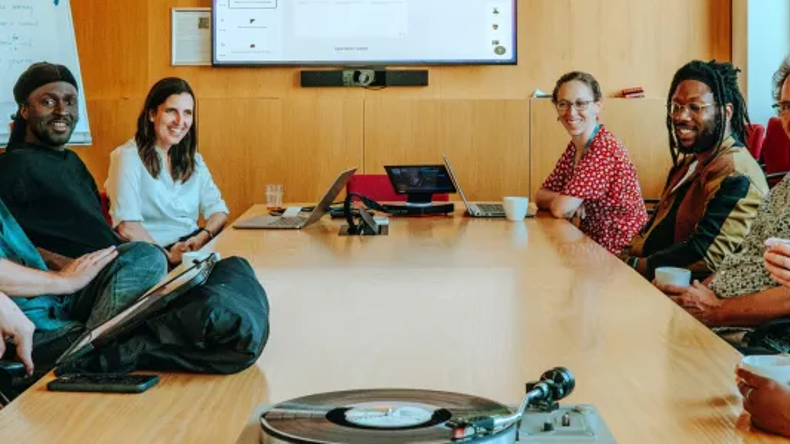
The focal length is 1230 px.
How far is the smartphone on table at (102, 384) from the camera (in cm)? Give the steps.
Endpoints: (47, 383), (157, 383)
True size ≈ 13.8 cm
Size in pixels = 157 - 47 = 110 px
Depth = focal length × true size / size in pixels = 1230 × 13.8 / 110 = 154.3 cm
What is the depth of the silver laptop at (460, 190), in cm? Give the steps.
Endpoints: (444, 167), (531, 214)
True size ≈ 38.7 cm
Size in pixels = √((531 - 444)² + (214 - 167)²) = 99 px
Depth = focal length × true size / size in pixels = 1230 × 38.7 / 99 = 480.8 cm
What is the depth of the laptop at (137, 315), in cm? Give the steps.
Endpoints: (56, 361), (220, 256)
True size ≈ 25.4 cm
Size in pixels = √((220 - 56)² + (361 - 256)²) = 195 px
Depth = focal length × true size / size in pixels = 1230 × 25.4 / 195 = 160.2 cm
